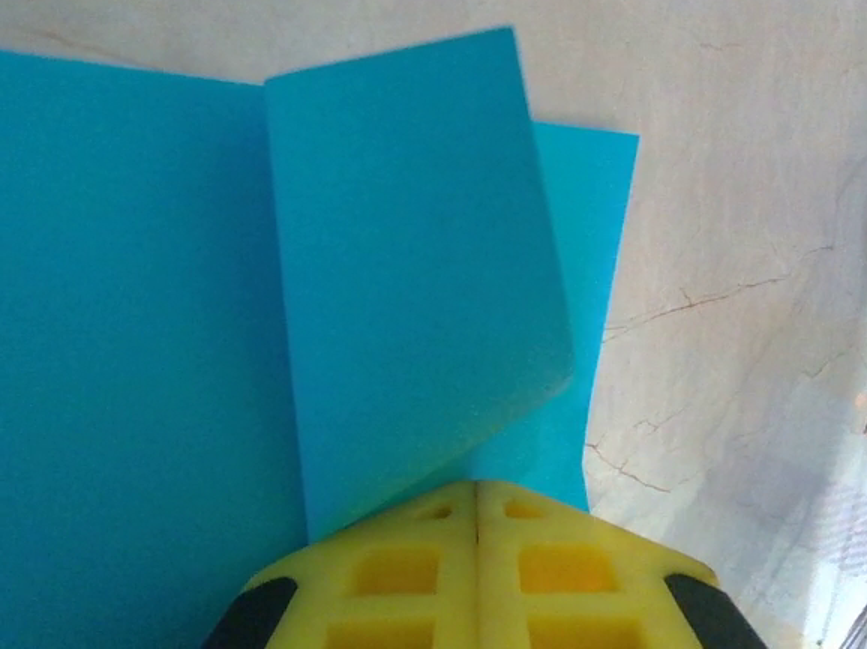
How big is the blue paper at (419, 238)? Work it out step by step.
Physical size ~ 5.0 cm
Edge pixels: (401, 52), (442, 463)
Size in pixels = sqrt((442 - 401)**2 + (463 - 52)**2) = 413 px
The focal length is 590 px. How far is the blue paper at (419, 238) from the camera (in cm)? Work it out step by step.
Distance = focal length * physical size / size in pixels = 590 * 5.0 / 413 = 7.1 cm
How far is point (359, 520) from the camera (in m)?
0.076
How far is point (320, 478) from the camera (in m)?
0.068
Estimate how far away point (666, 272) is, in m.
0.121
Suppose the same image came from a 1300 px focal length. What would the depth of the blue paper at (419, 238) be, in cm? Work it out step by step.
Distance = focal length * physical size / size in pixels = 1300 * 5.0 / 413 = 15.7 cm
